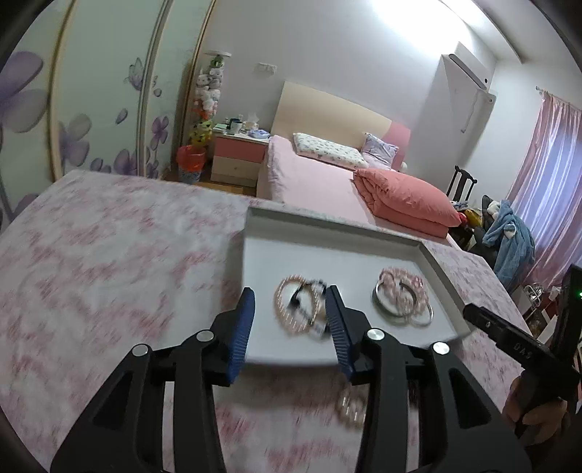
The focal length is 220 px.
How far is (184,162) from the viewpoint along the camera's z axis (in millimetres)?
1656

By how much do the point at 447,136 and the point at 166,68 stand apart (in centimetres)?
305.9

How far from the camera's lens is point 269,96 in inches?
70.67

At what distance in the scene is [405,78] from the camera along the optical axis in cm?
171.2

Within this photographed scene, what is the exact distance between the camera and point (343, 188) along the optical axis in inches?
56.54

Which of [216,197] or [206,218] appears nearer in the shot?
[206,218]

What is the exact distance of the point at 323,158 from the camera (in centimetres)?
173.3

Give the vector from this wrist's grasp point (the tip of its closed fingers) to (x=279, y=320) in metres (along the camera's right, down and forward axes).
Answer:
(-0.010, 0.047, 0.078)

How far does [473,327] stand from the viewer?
225mm

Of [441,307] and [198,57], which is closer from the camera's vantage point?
[441,307]

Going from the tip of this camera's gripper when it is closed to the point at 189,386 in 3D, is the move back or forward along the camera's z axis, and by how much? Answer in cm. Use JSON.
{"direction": "back", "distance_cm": 8.0}

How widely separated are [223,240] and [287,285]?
100 millimetres

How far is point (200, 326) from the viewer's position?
178 millimetres

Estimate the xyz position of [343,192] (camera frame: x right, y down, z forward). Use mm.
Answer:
(333, -278, 1372)

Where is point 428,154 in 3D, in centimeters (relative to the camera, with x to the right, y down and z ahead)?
(171.9, -102.2, 227.2)

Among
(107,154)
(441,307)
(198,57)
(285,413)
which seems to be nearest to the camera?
(285,413)

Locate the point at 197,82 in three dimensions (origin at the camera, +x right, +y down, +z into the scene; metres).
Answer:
(-0.791, -1.318, 1.460)

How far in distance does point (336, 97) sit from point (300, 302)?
2.15 meters

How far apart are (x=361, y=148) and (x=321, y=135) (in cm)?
44.8

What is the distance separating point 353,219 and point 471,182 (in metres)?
2.28

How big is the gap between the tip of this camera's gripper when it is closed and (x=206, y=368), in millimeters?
74

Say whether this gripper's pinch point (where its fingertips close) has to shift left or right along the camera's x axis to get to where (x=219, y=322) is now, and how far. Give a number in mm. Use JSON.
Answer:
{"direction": "left", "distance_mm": 30}

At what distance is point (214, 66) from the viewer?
1415 millimetres

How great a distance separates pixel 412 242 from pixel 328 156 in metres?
1.51

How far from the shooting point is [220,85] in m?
1.55

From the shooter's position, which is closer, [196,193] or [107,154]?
[196,193]

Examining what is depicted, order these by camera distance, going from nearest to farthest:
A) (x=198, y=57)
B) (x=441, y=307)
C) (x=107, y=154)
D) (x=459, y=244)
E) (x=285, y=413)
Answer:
(x=285, y=413), (x=441, y=307), (x=107, y=154), (x=198, y=57), (x=459, y=244)
